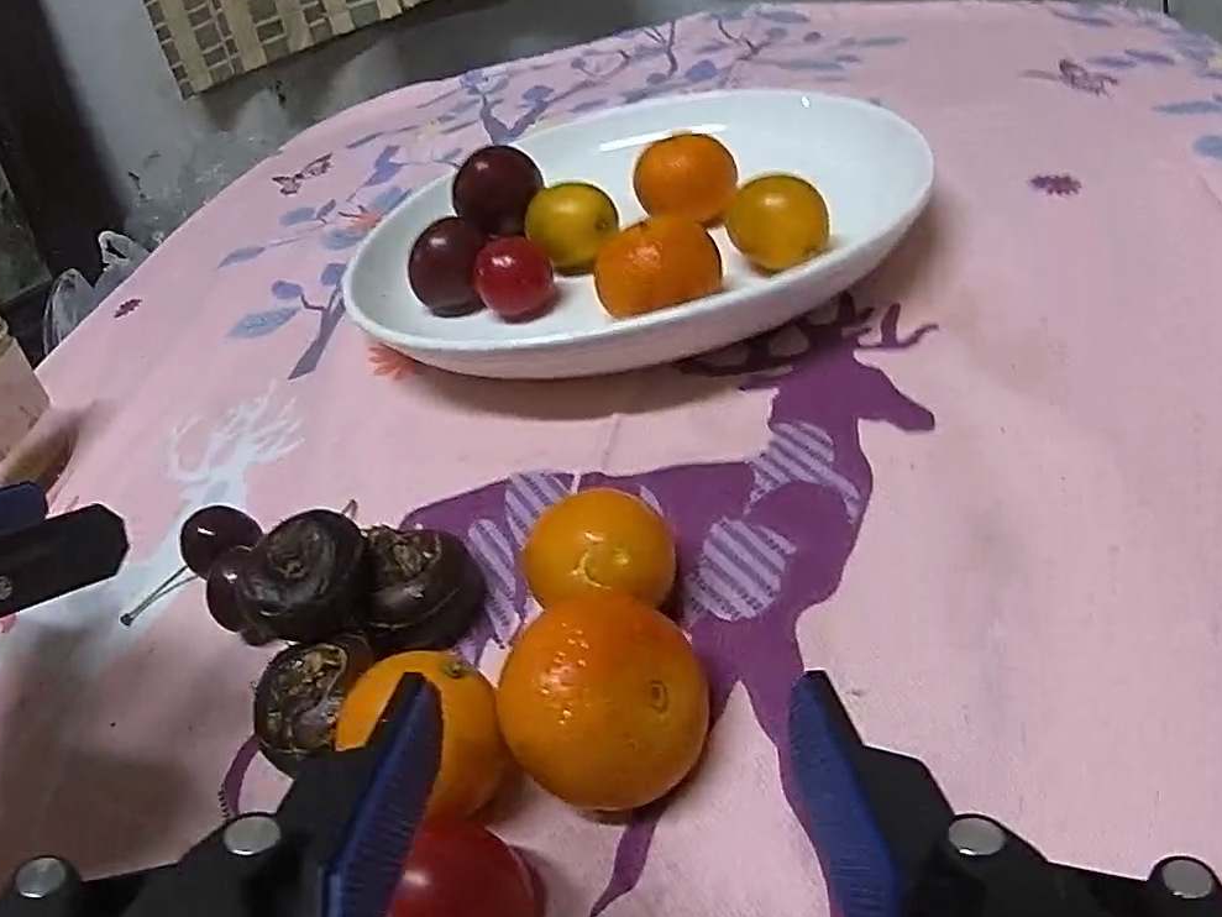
Q1. Given the white plate @ 870,164, is the yellow fruit @ 472,744 left or right of it in the image? Answer in JSON.
A1. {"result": "left"}

Q2. For the white plate @ 870,164 to end up at the red fruit @ 513,276, does it shift right or left? Answer in JSON.
A2. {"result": "left"}

Q3. In screen terms, is the yellow fruit @ 472,744 up or down from the red fruit @ 513,276? Answer in JSON.
A3. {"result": "down"}

Q4. Compared with the white plate @ 870,164, is the yellow fruit @ 472,744 down or up in the picture? Answer in JSON.
A4. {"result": "down"}

Q5. Toward the yellow fruit @ 472,744: does the red fruit @ 513,276 go closer to the camera or farther from the camera? Answer in JSON.
A5. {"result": "closer"}

Q6. To reach the white plate @ 870,164, which is stationary, would the yellow fruit @ 472,744 move closer to the camera or farther from the camera? Answer in JSON.
A6. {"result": "farther"}

Q7. Does the red fruit @ 513,276 measure under 1cm across? Answer in JSON.
A7. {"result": false}

